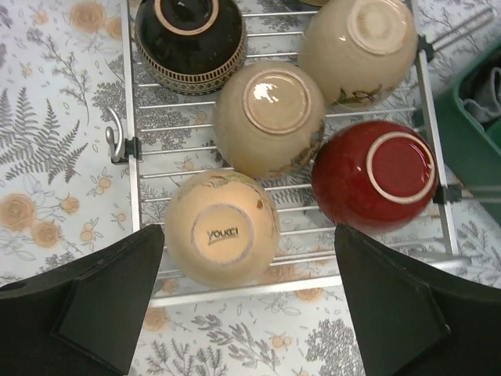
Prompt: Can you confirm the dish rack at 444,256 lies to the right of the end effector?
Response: yes

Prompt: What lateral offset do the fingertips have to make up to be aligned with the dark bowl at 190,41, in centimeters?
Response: left by 5.1 centimeters

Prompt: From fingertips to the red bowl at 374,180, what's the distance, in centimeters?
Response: 14.8 centimeters

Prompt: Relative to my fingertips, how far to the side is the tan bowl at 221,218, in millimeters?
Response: left by 21 millimeters

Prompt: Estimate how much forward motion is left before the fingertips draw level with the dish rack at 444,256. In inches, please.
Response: 2.3 inches

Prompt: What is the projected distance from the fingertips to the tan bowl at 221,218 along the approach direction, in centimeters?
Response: 5.6 centimeters

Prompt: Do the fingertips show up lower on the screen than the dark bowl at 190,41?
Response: yes

